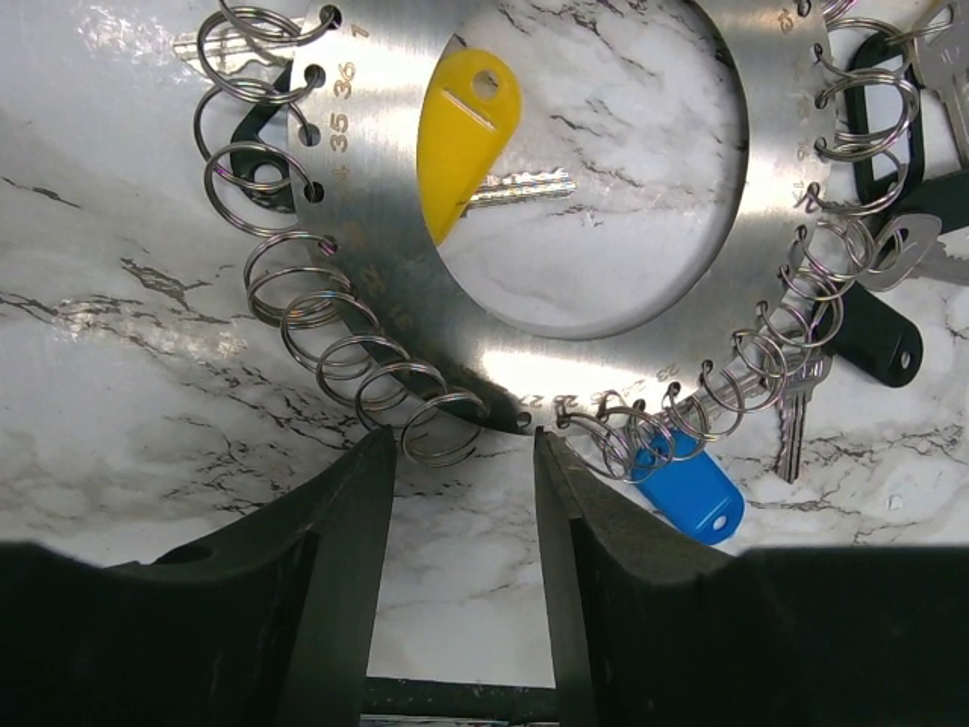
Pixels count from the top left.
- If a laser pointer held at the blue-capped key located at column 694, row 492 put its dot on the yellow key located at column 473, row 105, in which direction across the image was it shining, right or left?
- Left
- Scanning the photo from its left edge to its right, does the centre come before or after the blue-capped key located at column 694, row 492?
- Before
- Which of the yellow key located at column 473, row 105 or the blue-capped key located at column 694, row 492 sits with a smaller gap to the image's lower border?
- The blue-capped key
